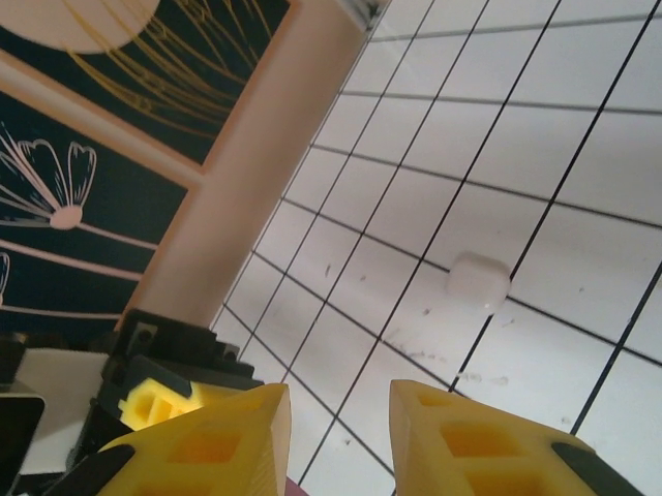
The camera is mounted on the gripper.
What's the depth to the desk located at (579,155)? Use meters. ~0.382 meters
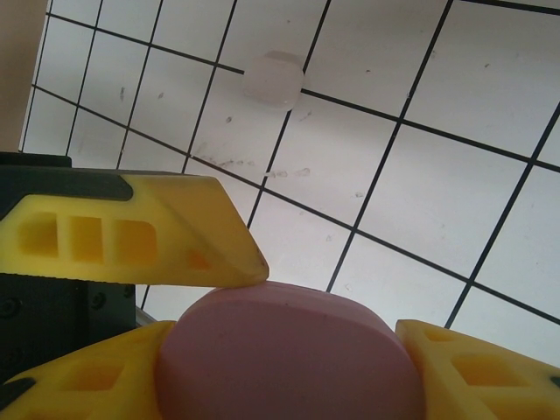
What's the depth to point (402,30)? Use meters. ~0.282 meters
